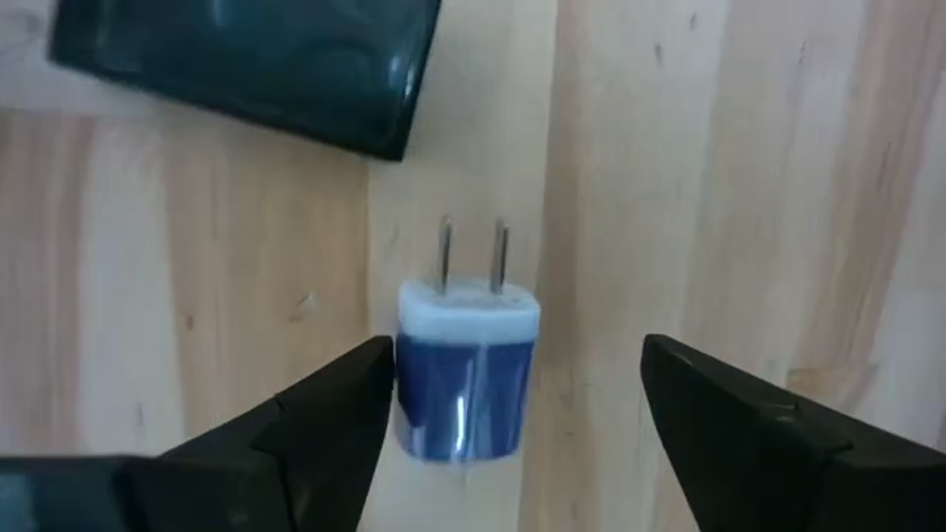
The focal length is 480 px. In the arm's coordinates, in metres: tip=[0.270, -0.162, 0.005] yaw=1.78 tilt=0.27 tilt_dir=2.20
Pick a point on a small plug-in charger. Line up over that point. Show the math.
Small plug-in charger: pixel (467, 334)
Spot straight below the gripper: (521, 353)
Error right in the image ≈ -0.015 m
Error up in the image ≈ 0.008 m
Image right, in the arm's axes = (cos(yaw), sin(yaw)) = (cos(1.78), sin(1.78)) = (-0.208, 0.978)
Image up, in the arm's axes = (-sin(yaw), cos(yaw)) = (-0.978, -0.208)
Move = error right · image right + error up · image up = -0.015 · (-0.208, 0.978) + 0.008 · (-0.978, -0.208) = (-0.005, -0.016) m
Goal = tip + move = (0.270, -0.162) + (-0.005, -0.016) = (0.265, -0.178) m
Length of the move = √((-0.005)² + (-0.016)²) = 0.017 m
Lined up before the move (within 0.02 m)? 0.017 < 0.02, so yes
